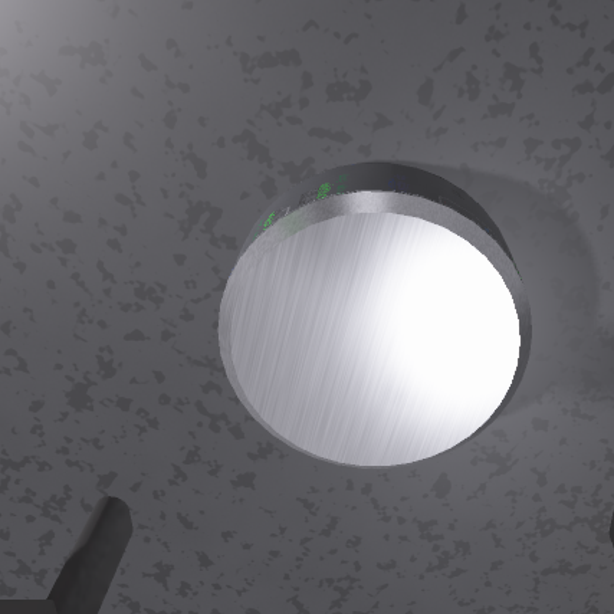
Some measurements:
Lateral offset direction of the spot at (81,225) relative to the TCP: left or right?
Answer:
left
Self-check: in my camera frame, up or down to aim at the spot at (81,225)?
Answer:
up
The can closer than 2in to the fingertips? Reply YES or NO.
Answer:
NO.
